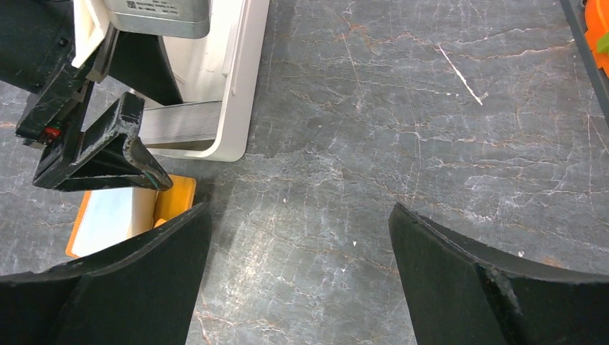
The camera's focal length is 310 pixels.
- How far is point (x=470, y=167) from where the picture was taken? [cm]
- ~25.0 centimetres
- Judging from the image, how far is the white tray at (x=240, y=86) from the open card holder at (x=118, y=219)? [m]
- ~0.181 metres
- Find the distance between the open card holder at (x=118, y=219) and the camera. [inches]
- ~12.1 inches
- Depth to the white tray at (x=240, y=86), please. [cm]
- ~27.4 centimetres
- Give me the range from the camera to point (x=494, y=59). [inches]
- ~10.4 inches
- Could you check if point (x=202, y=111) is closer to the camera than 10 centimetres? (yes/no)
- no
